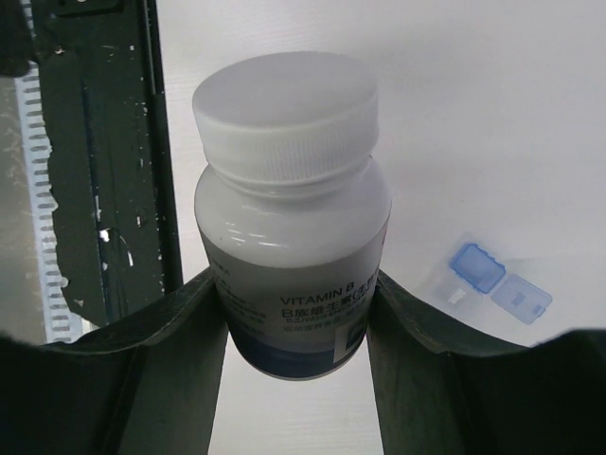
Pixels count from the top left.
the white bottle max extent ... 9 centimetres
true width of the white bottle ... 5 centimetres
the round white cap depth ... 7 centimetres
